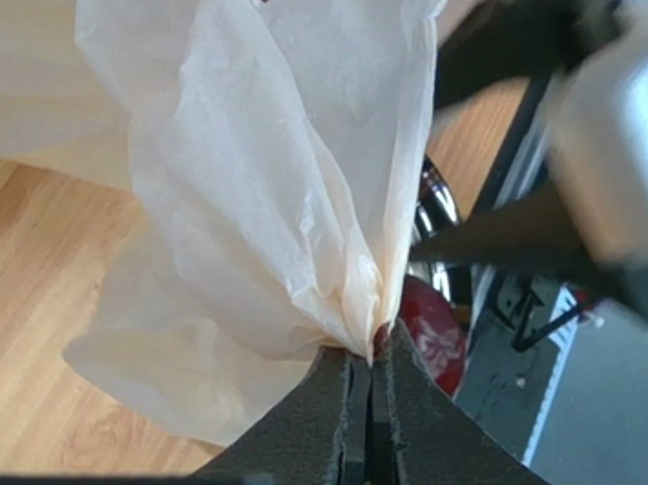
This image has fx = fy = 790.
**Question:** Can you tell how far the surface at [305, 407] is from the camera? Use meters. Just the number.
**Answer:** 0.099

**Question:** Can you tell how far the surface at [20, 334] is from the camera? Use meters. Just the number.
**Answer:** 0.368

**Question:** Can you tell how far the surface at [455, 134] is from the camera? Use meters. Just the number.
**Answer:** 0.579

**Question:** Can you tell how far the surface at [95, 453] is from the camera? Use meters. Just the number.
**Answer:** 0.390

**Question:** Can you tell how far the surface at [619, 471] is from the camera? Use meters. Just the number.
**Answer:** 0.707

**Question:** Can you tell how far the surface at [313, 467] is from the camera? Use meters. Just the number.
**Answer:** 0.081

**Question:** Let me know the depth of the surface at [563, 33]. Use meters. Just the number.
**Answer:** 0.214

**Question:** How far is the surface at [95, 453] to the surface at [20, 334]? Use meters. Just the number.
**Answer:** 0.070

